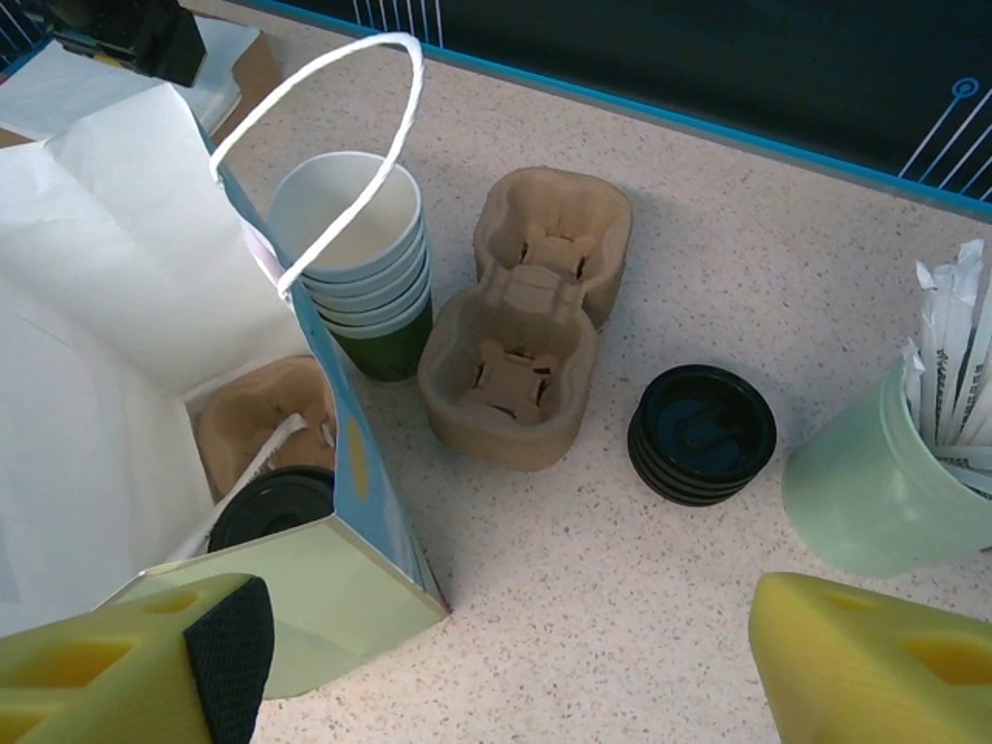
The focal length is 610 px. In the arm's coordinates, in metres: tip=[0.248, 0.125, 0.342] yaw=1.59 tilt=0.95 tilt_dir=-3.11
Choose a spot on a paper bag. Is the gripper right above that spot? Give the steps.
Paper bag: at (93, 310)
Spot straight below the gripper: (515, 679)
Error right in the image ≈ -0.224 m
Error up in the image ≈ 0.172 m
Image right, in the arm's axes = (cos(yaw), sin(yaw)) = (cos(1.59), sin(1.59)) = (-0.019, 1.000)
Image up, in the arm's axes = (-sin(yaw), cos(yaw)) = (-1.000, -0.019)
Move = error right * image right + error up * image up = -0.224 * (-0.019, 1.000) + 0.172 * (-1.000, -0.019) = (-0.168, -0.227) m
New position = tip + move = (0.248, 0.125) + (-0.168, -0.227) = (0.080, -0.102) m
Length of the move = sqrt((-0.168)^2 + (-0.227)^2) = 0.282 m
Lined up (within 0.02 m)? 0.282 >= 0.02, so no
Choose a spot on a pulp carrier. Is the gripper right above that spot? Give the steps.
Pulp carrier: at (250, 420)
Spot straight below the gripper: (515, 679)
Error right in the image ≈ -0.194 m
Error up in the image ≈ 0.172 m
Image right, in the arm's axes = (cos(yaw), sin(yaw)) = (cos(1.59), sin(1.59)) = (-0.019, 1.000)
Image up, in the arm's axes = (-sin(yaw), cos(yaw)) = (-1.000, -0.019)
Move = error right * image right + error up * image up = -0.194 * (-0.019, 1.000) + 0.172 * (-1.000, -0.019) = (-0.168, -0.197) m
New position = tip + move = (0.248, 0.125) + (-0.168, -0.197) = (0.080, -0.072) m
Length of the move = sqrt((-0.168)^2 + (-0.197)^2) = 0.259 m
Lined up (within 0.02 m)? 0.259 >= 0.02, so no
